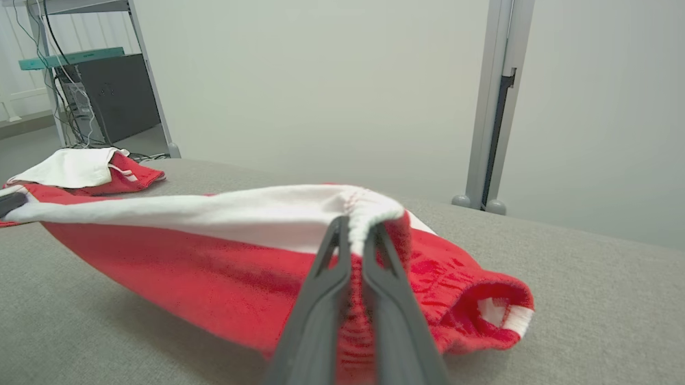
Q: how much behind the point at (x=540, y=318) is the point at (x=522, y=0)
A rough figure will do.
A: 29 centimetres.
Q: how much behind the point at (x=75, y=334) is the point at (x=302, y=113)
A rough figure will do.
A: 57 centimetres.
Q: how much behind the point at (x=340, y=90) is the point at (x=27, y=89)
A rough figure will do.
A: 147 centimetres.
